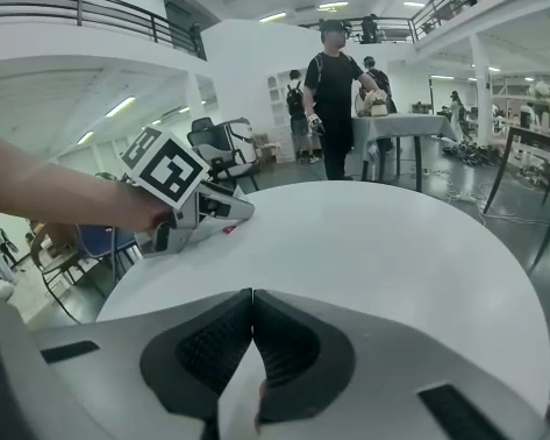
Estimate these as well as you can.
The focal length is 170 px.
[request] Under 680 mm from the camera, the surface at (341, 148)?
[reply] No.
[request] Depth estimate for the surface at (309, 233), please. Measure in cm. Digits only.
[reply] 26.5
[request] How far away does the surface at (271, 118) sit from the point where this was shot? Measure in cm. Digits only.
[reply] 381.5
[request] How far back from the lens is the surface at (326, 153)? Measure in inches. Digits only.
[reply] 70.0
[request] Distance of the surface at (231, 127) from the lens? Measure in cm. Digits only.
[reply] 300.2
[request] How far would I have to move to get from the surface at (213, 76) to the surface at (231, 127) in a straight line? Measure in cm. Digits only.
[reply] 215.9
